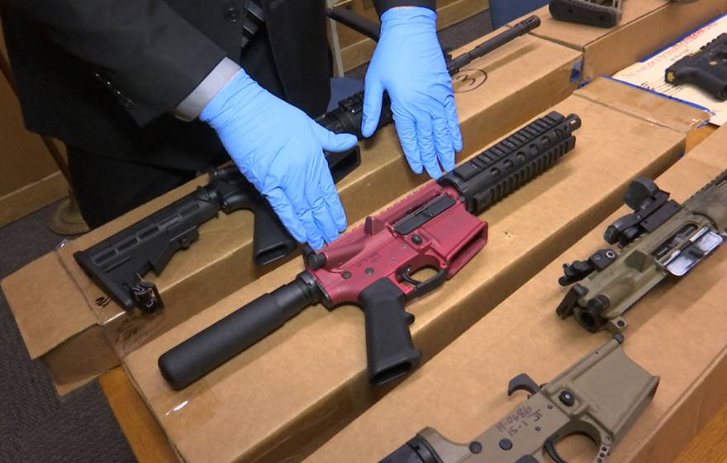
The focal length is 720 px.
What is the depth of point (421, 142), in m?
0.993
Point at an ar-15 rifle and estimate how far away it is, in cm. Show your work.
Pixel: (229, 198)
Opposite edges: (100, 287), (536, 19)
Span in the image = √((536 - 100)² + (287 - 19)²) = 512 px
Physical span ≈ 64.0 cm
Depth = focal length × physical span / span in the image = 720 × 64.0 / 512 = 90.0 cm
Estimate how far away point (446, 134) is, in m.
1.006
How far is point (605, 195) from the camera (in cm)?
92.8
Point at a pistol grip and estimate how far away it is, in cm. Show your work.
Pixel: (387, 332)
Opposite edges: (381, 279), (393, 379)
Span in the image = √((393 - 381)² + (379 - 279)²) = 101 px
Physical span ≈ 10.8 cm
Depth = focal length × physical span / span in the image = 720 × 10.8 / 101 = 77.0 cm
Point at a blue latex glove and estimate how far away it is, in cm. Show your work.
Pixel: (281, 156)
Opposite edges: (228, 83), (337, 236)
Span in the image = √((337 - 228)² + (236 - 83)²) = 188 px
Physical span ≈ 23.6 cm
Depth = focal length × physical span / span in the image = 720 × 23.6 / 188 = 90.4 cm
